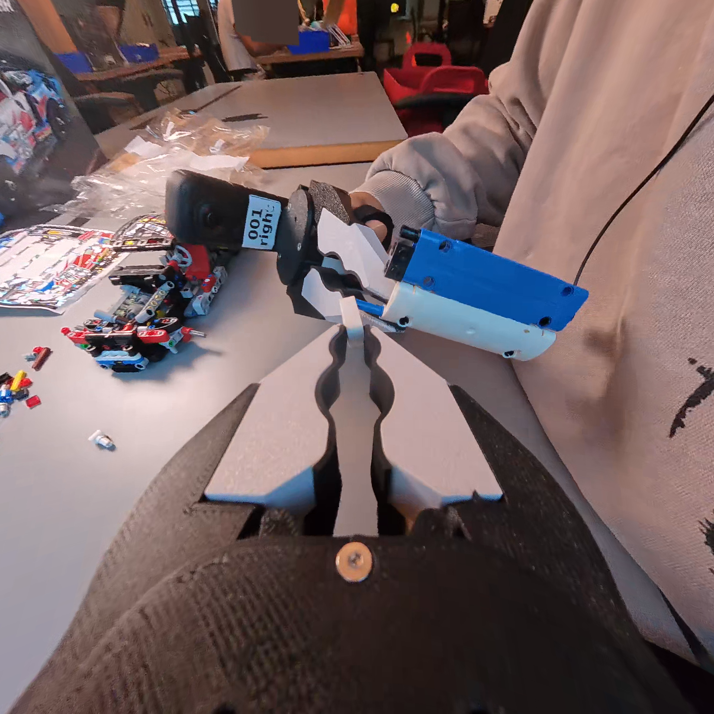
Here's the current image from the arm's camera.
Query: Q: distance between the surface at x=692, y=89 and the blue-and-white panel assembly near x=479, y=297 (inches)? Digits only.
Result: 4.4
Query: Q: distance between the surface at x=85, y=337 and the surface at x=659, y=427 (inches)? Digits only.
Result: 14.7
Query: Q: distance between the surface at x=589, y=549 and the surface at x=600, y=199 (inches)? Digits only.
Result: 7.3
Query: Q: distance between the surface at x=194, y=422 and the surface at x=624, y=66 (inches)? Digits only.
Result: 13.2
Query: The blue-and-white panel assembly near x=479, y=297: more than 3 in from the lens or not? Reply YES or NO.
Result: YES
